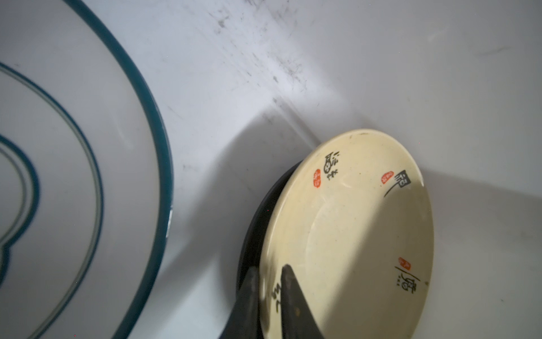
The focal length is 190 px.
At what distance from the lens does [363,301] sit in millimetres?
145

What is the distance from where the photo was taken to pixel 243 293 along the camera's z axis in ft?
0.24

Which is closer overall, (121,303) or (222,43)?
(121,303)

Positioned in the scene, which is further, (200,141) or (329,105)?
(329,105)

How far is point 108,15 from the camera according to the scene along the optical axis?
0.10 meters

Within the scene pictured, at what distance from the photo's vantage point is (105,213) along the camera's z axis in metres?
0.08

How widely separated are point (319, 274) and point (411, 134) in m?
0.11

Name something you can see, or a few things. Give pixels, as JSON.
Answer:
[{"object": "black plate", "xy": [255, 223]}]

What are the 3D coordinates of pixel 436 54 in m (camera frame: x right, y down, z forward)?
(0.085, -0.052, 0.096)

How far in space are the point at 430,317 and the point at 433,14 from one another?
0.19 m

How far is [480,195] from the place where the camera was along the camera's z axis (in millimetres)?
138

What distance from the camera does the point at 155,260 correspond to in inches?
3.08

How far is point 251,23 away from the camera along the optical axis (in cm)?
13.0

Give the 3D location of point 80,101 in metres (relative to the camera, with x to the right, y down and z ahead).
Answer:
(-0.078, -0.025, 0.078)

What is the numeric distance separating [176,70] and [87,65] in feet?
0.14

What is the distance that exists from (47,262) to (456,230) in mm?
260

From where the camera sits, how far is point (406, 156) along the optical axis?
13.5 cm

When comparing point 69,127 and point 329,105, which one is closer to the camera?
point 69,127
